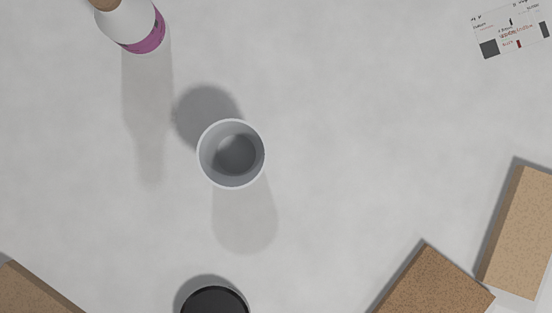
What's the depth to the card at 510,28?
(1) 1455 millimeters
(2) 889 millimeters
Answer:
(2) 889 millimeters
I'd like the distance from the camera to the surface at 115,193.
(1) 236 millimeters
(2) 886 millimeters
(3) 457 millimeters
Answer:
(2) 886 millimeters
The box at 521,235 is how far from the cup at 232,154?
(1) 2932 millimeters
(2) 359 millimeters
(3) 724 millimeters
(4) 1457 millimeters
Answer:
(2) 359 millimeters
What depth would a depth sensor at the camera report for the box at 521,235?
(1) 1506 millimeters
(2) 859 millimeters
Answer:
(2) 859 millimeters
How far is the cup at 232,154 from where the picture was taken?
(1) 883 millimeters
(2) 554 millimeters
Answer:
(1) 883 millimeters
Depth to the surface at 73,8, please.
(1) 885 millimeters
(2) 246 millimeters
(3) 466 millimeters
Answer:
(1) 885 millimeters
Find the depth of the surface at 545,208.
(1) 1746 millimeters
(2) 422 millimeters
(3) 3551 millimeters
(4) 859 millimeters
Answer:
(4) 859 millimeters
